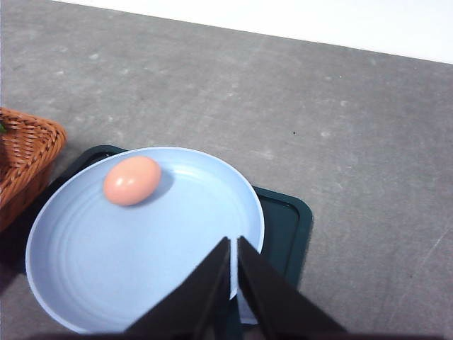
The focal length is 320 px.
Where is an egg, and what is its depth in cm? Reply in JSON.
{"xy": [132, 180], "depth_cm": 29.8}
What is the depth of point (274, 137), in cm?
41.2
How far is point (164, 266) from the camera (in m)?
0.277
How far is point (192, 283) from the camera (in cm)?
8.6
